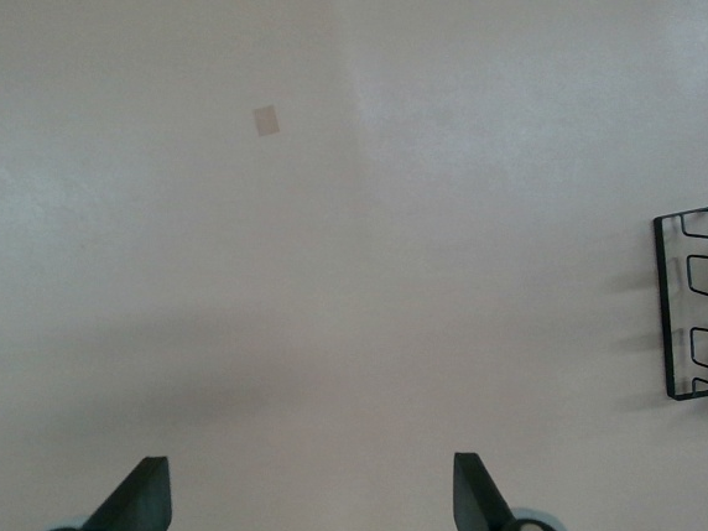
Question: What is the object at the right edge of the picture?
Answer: A black wire frame or rack

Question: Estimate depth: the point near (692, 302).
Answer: 22.8 inches

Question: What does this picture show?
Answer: A mostly bare, pale surface with a small tan square towards the top, part of a black wire frame at the right edge, and two dark gripper fingers at the bottom.

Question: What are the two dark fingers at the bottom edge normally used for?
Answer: They are used for gripping and picking up objects.

